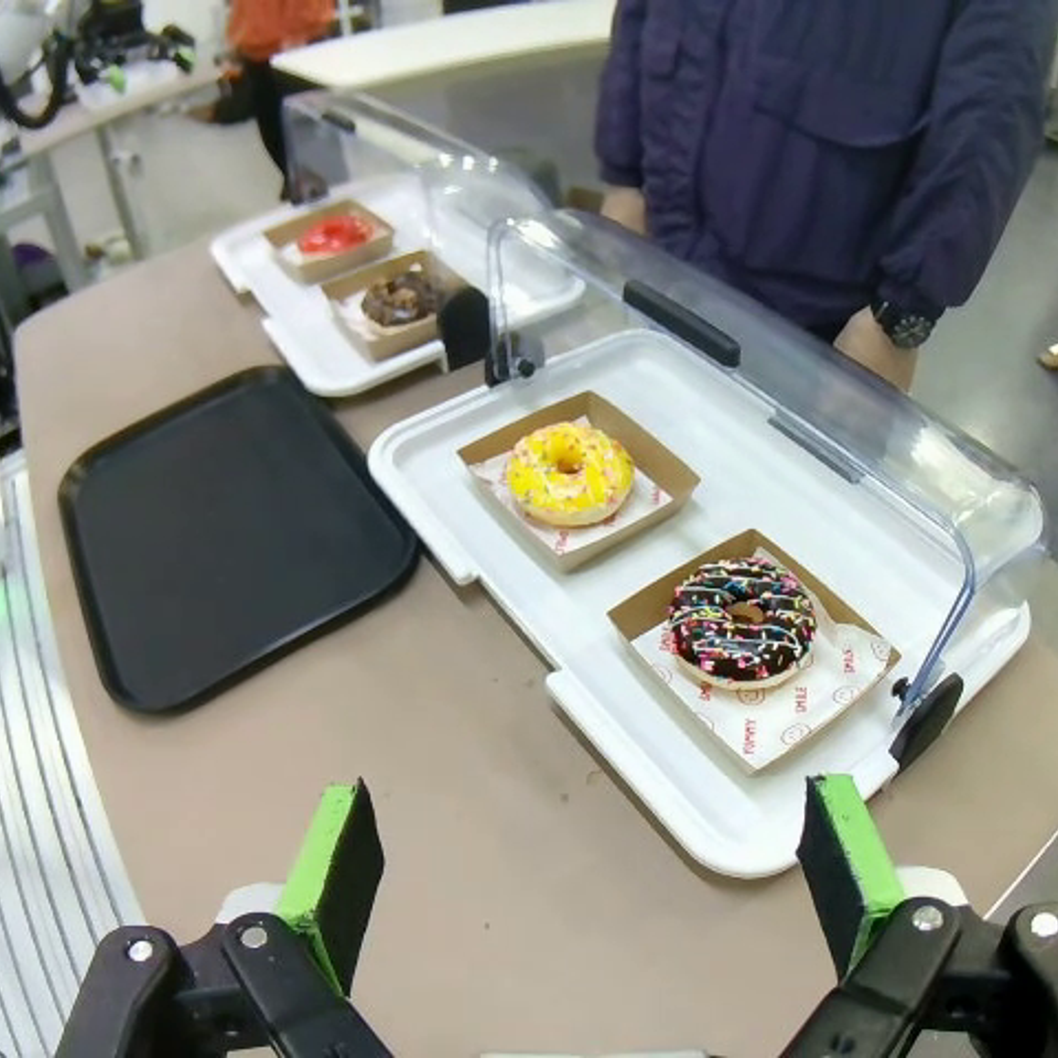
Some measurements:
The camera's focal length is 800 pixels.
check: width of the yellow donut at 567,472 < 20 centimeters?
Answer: Yes.
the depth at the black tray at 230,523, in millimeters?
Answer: 587
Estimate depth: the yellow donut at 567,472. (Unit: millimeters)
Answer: 595
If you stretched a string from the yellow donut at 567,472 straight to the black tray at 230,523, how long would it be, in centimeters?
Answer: 28
